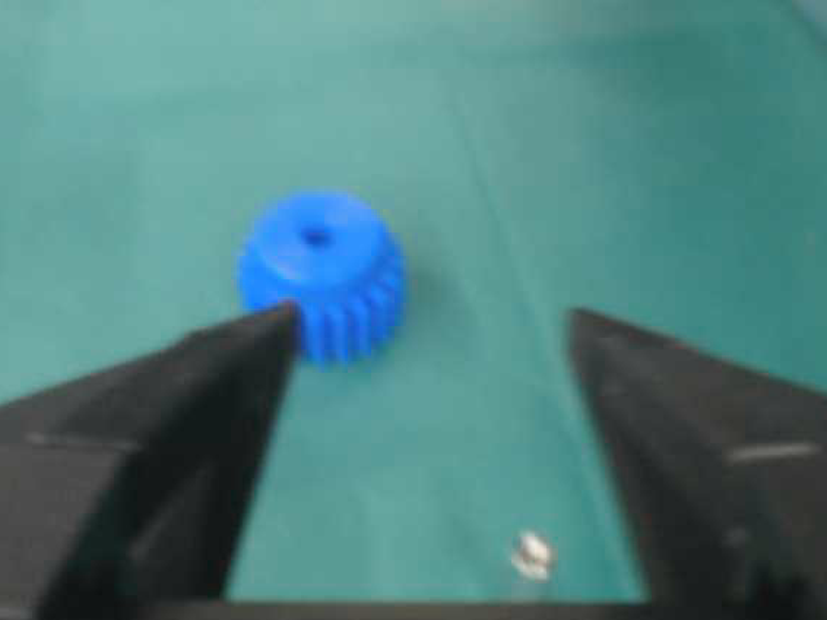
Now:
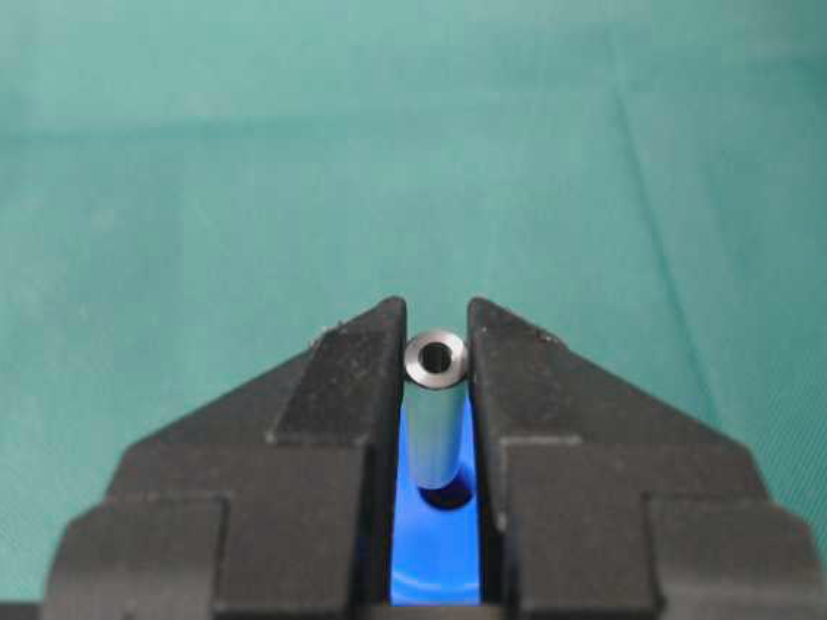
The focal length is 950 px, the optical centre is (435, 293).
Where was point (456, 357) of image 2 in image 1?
moved
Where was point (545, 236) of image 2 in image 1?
[395, 141]
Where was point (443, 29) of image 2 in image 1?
[326, 31]
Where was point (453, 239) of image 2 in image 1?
[333, 145]
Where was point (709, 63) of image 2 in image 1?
[507, 44]
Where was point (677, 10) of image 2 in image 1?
[486, 15]
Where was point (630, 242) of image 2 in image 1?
[452, 142]
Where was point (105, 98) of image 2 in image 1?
[90, 77]
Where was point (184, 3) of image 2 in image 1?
[144, 22]
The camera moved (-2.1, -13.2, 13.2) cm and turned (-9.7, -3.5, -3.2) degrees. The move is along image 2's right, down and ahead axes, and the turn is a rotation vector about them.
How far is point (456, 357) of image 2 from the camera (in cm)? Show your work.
In image 1: it moved, so can't triangulate
Estimated depth ≈ 14.6 cm
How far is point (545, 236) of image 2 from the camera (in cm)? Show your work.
In image 1: (395, 141)
Lens distortion: small
Without the rotation = (395, 141) rotated by (9.7, 3.5, 3.2) degrees = (466, -31)
Parallax in y = -31 - 236 = -267 px
Pixels from centre = -31 - 293 = -324 px
Depth = (focal length · move down - pixels from centre · move ahead) / parallax = (950 · (-13.2) - (-324) · 13.2) / (-267) = (-12540 - (-4276.8)) / (-267) = -8263.2 / (-267) = 30.9 cm
